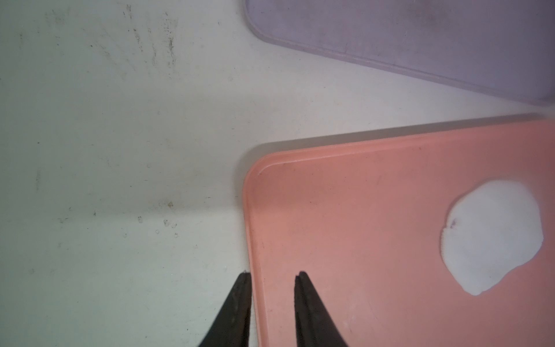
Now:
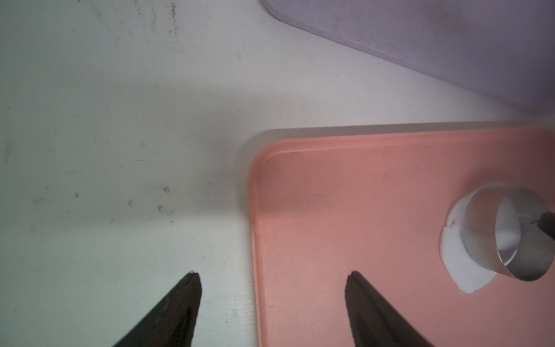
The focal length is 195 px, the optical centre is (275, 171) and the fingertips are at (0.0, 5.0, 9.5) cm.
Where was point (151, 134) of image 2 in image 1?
[154, 156]
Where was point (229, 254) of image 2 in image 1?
[229, 262]
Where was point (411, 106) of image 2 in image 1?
[403, 109]
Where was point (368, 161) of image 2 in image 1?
[360, 167]
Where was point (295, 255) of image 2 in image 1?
[291, 261]
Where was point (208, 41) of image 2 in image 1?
[203, 68]
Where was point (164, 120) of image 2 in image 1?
[165, 142]
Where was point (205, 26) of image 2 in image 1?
[200, 55]
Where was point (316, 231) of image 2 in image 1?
[311, 237]
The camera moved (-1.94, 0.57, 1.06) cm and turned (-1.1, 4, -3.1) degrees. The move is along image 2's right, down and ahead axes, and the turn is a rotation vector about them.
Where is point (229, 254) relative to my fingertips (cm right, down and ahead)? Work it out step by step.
Match in image 1: (229, 262)
Lens distortion: small
With the camera's turn undone = (229, 262) rotated by (1.1, -4, 3.1) degrees = (210, 256)
Shift in x = 210 − 229 = -19 px
Pixels from centre = 210 − 275 = -65 px
Depth = (focal length × move right − pixels from centre × move ahead) ÷ shift = (195 × (-1.94) − (-65) × 1.06) ÷ (-19) = (-378.3 − (-68.9)) ÷ (-19) = -309.4 ÷ (-19) = 16.3 cm
Right of the camera ≈ -3.9 cm
Down from the camera ≈ 6.5 cm
Offset = (right, down, depth) − fingertips = (-3.9, 6.5, 16.3) − (0.0, 5.0, 9.5) = (-3.9, 1.5, 6.8) cm
Between the fingers? no
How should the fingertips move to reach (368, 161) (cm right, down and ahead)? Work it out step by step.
Match in image 1: (360, 167)
Lens distortion: small
With the camera's turn undone = (360, 167) rotated by (1.1, -4, 3.1) degrees = (344, 168)
Shift in x = 344 − 368 = -24 px
Pixels from centre = 344 − 275 = 69 px
Depth = (focal length × move right − pixels from centre × move ahead) ÷ shift = (195 × (-1.94) − 69 × 1.06) ÷ (-24) = (-378.3 − 73.14) ÷ (-24) = -451.44 ÷ (-24) = 18.8 cm
Right of the camera = (x − centre x) × depth ÷ focal length = (368 − 275) × 18.8 ÷ 195 = 9.0 cm
Down from the camera = (y − centre y) × depth ÷ focal length = (161 − 171) × 18.8 ÷ 195 = -1.0 cm
Offset = (right, down, depth) − fingertips = (9.0, -1.0, 18.8) − (0.0, 5.0, 9.5) = (9.0, -6.0, 9.3) cm
Between the fingers? no
